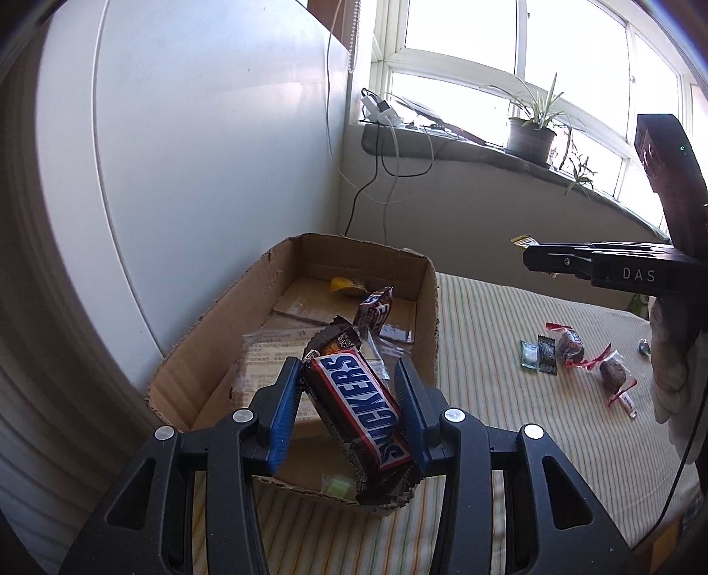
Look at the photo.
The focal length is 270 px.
* **nearest pick (the spot at pixel [226, 371], the spot at pixel [335, 124]):** The spot at pixel [226, 371].
* **camera depth of the spot at pixel [386, 96]:** 1.074m.
* **depth offset the spot at pixel [294, 454] relative to the spot at pixel [554, 259]:** 0.024m.
* **farther one between the spot at pixel [456, 105] and the spot at pixel [378, 102]:** The spot at pixel [456, 105].
* **Euclidean the spot at pixel [456, 105]–the spot at pixel [335, 124]:** 0.981m.
